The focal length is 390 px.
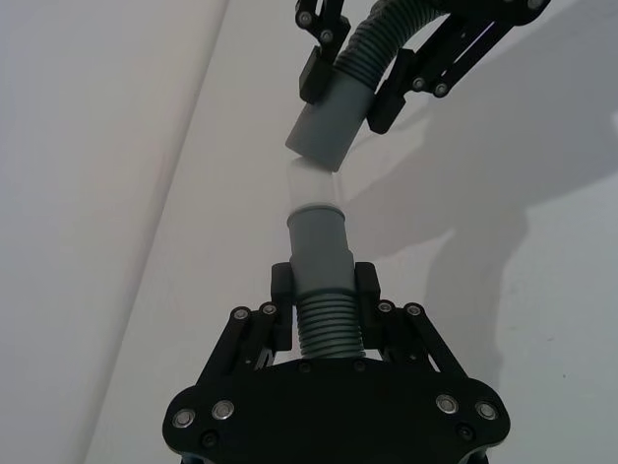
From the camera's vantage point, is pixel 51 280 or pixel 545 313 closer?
pixel 545 313

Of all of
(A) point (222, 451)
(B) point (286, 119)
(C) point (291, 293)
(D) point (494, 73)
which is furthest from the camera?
(B) point (286, 119)

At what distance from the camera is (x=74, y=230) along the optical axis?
0.334 meters

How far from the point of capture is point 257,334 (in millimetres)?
134

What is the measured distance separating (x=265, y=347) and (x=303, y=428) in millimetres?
39

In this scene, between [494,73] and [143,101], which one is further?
[143,101]

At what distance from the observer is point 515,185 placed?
212mm

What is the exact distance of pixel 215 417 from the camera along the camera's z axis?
3.74 inches

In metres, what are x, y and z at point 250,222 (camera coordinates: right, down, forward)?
(-0.045, -0.008, 0.300)

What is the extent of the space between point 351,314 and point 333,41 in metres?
0.097

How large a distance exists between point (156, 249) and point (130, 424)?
14.1 cm

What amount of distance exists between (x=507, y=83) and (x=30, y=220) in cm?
36.1

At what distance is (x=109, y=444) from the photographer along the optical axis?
0.974 feet

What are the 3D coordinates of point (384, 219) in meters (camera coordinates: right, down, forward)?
(0.048, -0.008, 0.248)

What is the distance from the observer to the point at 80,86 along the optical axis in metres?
0.353

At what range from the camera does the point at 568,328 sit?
0.180 meters

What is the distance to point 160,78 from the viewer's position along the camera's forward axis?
425mm

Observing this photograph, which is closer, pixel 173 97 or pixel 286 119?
pixel 286 119

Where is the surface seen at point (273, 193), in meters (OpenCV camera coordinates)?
(-0.028, -0.030, 0.299)

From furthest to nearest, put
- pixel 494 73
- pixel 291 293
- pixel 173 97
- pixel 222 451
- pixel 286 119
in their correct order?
pixel 173 97 > pixel 286 119 > pixel 494 73 > pixel 291 293 > pixel 222 451

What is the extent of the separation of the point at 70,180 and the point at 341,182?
0.240m

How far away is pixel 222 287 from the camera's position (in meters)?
0.290
